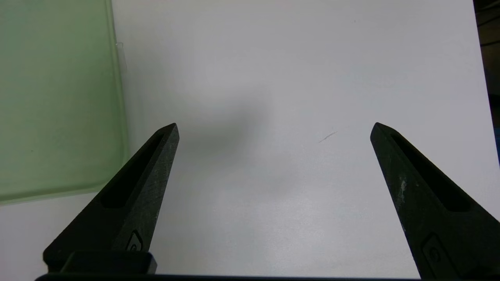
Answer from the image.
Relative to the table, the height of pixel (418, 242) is 17.8 centimeters.
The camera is 25.6 centimeters above the table.
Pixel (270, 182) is 0.0 centimeters above the table.
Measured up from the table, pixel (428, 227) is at 18.3 centimeters.
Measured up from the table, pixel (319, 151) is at 0.0 centimeters.
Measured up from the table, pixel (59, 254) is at 19.1 centimeters.
